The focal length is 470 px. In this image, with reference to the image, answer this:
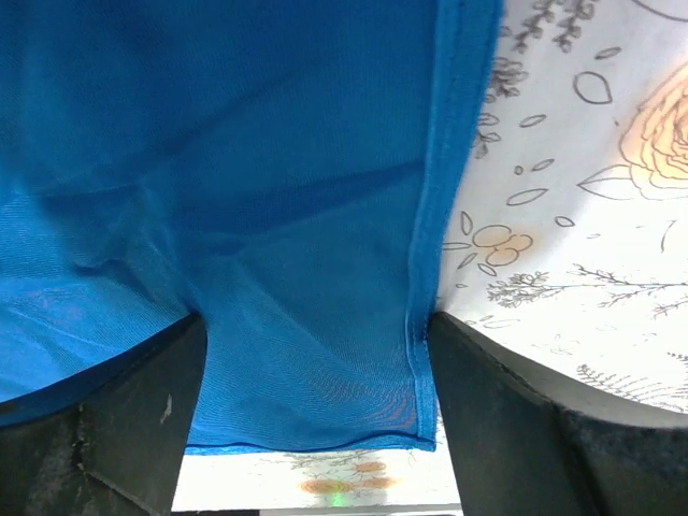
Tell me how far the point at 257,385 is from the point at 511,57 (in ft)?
0.475

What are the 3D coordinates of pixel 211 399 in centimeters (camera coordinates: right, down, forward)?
(-5.6, 6.0, 19.2)

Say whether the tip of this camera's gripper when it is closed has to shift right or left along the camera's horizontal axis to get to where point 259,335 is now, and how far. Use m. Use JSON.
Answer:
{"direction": "left", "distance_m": 0.019}

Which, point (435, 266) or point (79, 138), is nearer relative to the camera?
point (79, 138)

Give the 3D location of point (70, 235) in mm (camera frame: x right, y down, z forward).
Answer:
(-68, -5, 111)

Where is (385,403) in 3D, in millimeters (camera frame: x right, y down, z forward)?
(17, 61, 195)

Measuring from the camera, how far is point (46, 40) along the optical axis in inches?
2.94

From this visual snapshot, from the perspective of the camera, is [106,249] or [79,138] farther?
[106,249]

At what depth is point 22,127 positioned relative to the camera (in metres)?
0.087

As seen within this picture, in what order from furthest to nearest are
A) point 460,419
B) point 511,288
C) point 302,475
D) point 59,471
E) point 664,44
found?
point 302,475 → point 511,288 → point 460,419 → point 664,44 → point 59,471

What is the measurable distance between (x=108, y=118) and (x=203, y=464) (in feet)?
0.820

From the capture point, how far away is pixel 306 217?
109 mm

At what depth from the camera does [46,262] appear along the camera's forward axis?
4.61 inches

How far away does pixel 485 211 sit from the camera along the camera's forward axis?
115mm

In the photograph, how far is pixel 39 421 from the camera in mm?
60

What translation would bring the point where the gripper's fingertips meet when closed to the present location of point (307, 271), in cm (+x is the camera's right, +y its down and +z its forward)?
(-0.1, -1.6, -2.4)

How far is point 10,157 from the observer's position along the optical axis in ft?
0.303

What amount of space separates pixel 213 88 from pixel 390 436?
0.192m

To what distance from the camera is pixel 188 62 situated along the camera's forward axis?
7.9 centimetres

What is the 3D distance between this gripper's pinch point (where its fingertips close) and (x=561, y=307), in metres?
0.078

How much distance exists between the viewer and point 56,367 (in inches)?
6.57

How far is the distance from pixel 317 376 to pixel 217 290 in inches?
2.45

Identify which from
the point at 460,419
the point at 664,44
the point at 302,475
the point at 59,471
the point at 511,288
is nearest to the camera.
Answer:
the point at 59,471

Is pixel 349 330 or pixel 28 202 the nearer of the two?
pixel 28 202

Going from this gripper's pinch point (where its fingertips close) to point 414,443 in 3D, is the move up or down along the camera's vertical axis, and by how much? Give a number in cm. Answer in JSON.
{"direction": "down", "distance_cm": 7.2}

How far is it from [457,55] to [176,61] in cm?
4.8

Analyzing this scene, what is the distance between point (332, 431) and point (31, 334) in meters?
0.136
